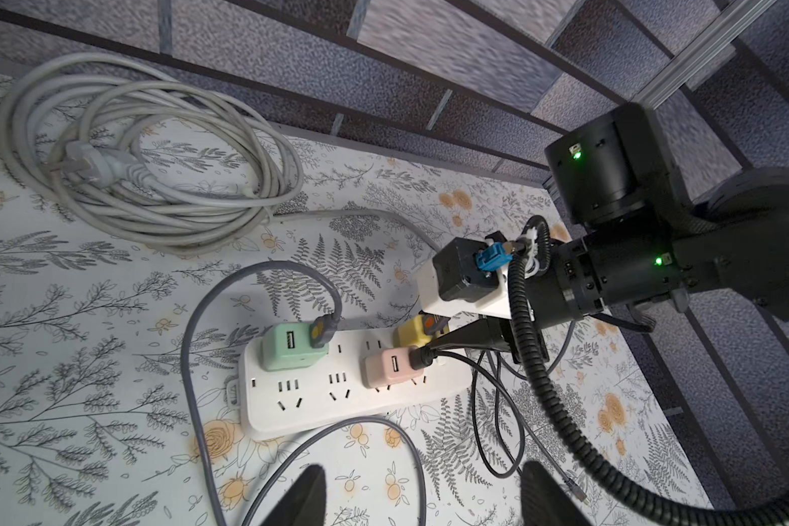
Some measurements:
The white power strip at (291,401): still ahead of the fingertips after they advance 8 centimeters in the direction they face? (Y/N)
Y

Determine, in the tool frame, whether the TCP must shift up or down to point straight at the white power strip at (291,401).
Down

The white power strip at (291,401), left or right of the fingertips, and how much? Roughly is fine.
Left: 10 centimeters

